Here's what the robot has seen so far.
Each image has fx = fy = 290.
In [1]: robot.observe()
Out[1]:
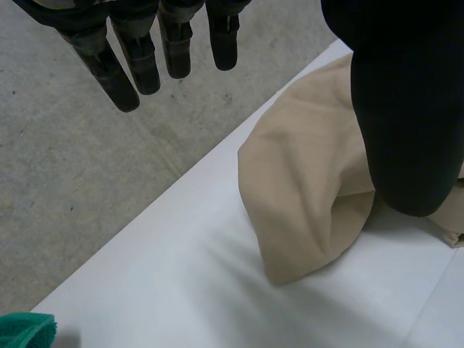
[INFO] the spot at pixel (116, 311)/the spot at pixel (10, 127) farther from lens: The spot at pixel (10, 127)
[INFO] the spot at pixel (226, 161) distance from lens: 22.5 inches
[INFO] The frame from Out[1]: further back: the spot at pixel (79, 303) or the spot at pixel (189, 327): The spot at pixel (79, 303)
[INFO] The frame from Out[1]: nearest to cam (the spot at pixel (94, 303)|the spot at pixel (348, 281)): The spot at pixel (348, 281)
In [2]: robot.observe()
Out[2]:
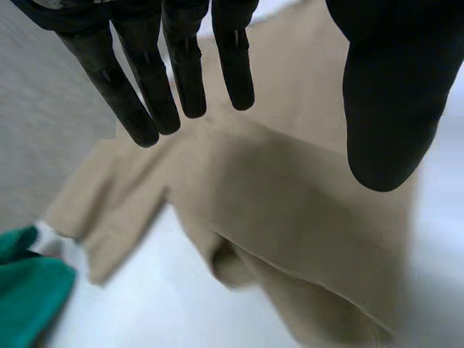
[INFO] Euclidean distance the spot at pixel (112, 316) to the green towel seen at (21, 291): 5.6 inches
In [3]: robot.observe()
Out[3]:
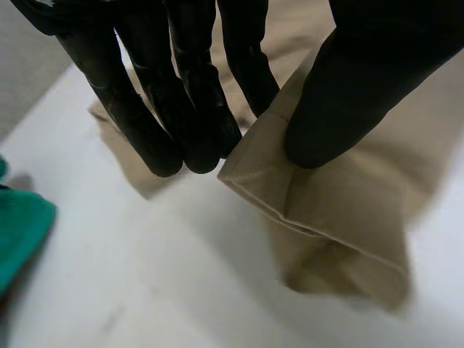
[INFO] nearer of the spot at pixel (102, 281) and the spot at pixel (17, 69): The spot at pixel (102, 281)
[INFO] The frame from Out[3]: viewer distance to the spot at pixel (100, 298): 10.8 inches
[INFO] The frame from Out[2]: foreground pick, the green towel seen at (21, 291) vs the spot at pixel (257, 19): The green towel seen at (21, 291)
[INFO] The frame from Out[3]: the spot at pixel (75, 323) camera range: 10.7 inches
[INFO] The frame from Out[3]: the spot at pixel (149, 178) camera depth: 12.9 inches
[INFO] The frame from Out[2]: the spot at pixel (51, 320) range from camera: 13.8 inches
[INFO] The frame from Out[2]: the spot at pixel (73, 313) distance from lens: 13.3 inches
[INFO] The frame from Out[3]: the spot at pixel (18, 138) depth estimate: 22.4 inches
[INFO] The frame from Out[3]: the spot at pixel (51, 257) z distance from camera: 12.9 inches
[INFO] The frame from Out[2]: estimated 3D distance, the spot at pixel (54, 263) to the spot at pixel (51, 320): 2.8 inches
